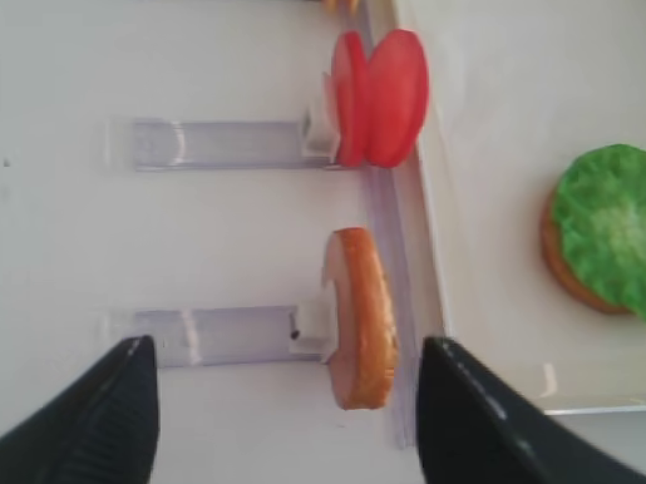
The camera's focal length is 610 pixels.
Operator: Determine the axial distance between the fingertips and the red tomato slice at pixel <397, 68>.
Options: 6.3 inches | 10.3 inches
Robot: 10.3 inches
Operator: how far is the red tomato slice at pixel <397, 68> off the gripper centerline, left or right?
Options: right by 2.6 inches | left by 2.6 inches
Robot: right by 2.6 inches
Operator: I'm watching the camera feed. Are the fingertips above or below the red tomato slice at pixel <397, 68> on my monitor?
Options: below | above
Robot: below
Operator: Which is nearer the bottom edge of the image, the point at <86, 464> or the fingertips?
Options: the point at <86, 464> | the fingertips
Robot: the point at <86, 464>
